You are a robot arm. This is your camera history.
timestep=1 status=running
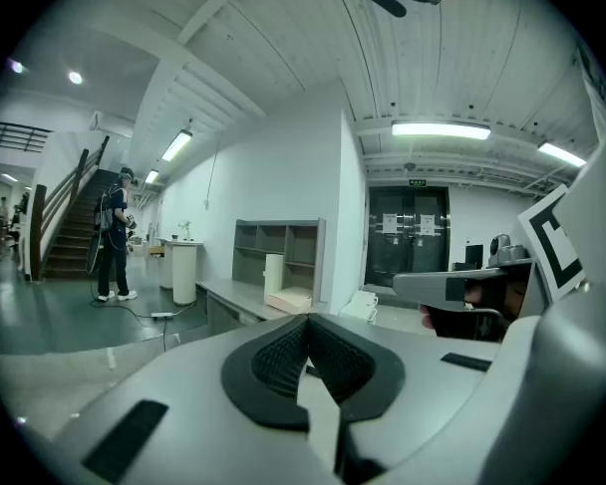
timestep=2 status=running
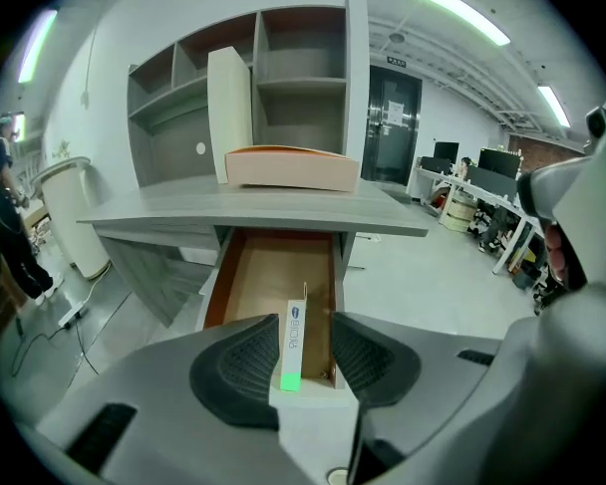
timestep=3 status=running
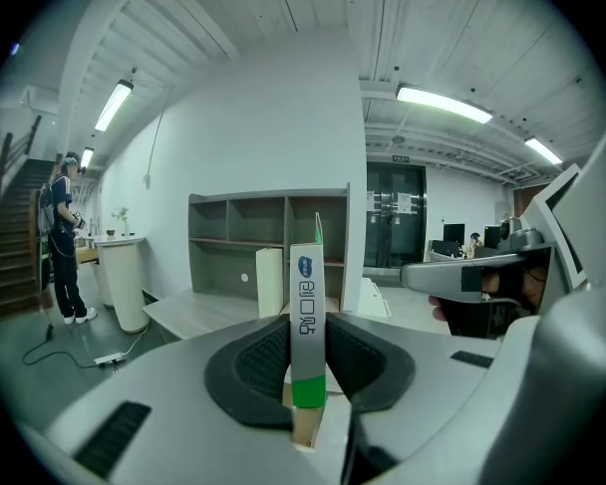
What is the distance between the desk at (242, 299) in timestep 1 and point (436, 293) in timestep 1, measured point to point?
~107.1 cm
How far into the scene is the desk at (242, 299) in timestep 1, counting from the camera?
~96.3 cm
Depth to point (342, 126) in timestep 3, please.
~63.9 cm
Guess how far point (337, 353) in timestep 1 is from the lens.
~7.6 cm
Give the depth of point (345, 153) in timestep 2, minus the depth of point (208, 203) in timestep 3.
-35.5 cm
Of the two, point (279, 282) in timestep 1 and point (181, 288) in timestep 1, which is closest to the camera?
Point (279, 282) in timestep 1
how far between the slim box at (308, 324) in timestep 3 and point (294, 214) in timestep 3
~64.4 cm
